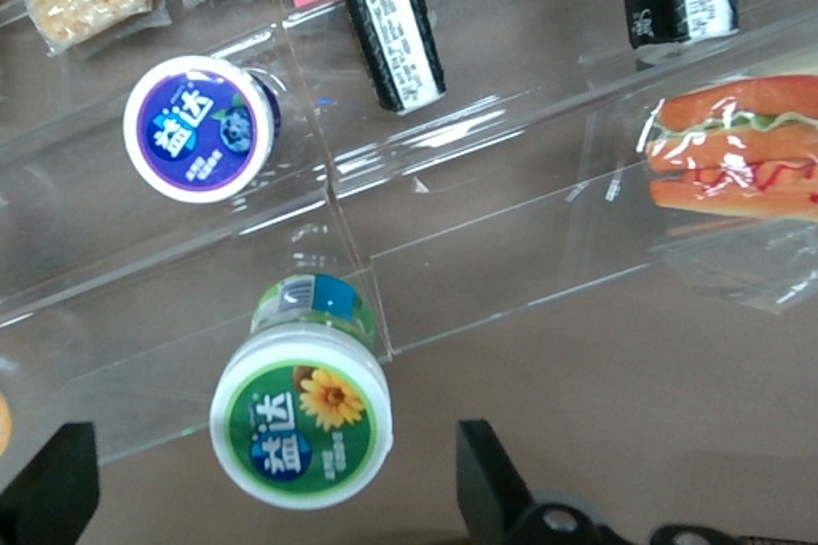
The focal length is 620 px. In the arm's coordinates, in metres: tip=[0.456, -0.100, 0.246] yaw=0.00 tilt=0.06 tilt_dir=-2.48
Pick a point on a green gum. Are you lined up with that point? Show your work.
Green gum: pixel (302, 415)
Where the gripper would land: (292, 384)
Gap right in the picture ≈ 0.003 m
Gap up in the picture ≈ -0.010 m
Picture right, in the arm's axes = (cos(yaw), sin(yaw)) = (cos(0.00), sin(0.00)) = (1.000, 0.000)
Picture up, in the arm's axes = (-sin(yaw), cos(yaw)) = (0.000, 1.000)
Move = gap right × picture right + gap up × picture up = 0.003 × (1.000, 0.000) + (-0.010) × (0.000, 1.000) = (0.003, -0.010) m
New position = tip + move = (0.456, -0.100) + (0.003, -0.010) = (0.459, -0.110) m
Distance to move = √(0.003² + (-0.010)²) = 0.010 m
Lined up (within 0.02 m)? 0.010 < 0.02, so yes
